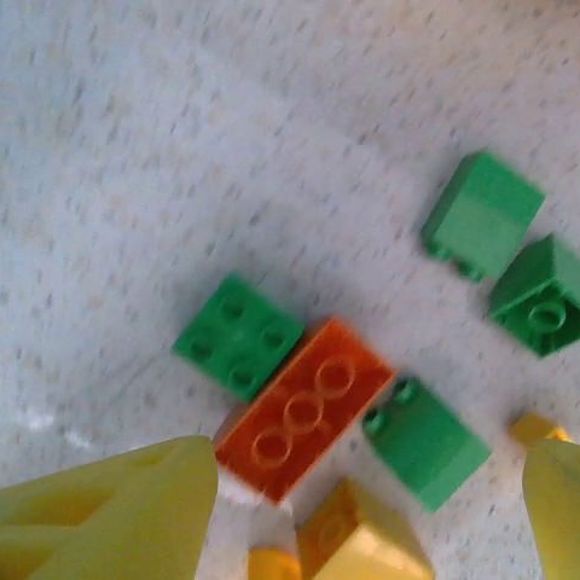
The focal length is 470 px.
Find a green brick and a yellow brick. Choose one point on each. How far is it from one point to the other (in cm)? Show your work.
Green brick: pixel (427, 442), depth ≈ 16.8 cm
Yellow brick: pixel (357, 532), depth ≈ 16.0 cm
Difference in the image plane ≈ 3.8 cm
Depth difference = 16.8 − 16.0 = 0.8 cm
Total distance = √(difference in the image plane² + depth difference²) = √(3.8² + 0.8²) = 3.9 cm
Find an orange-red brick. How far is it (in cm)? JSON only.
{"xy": [305, 409], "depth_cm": 16.2}
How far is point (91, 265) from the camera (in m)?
0.160
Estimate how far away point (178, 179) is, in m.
0.162
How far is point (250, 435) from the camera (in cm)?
15.8
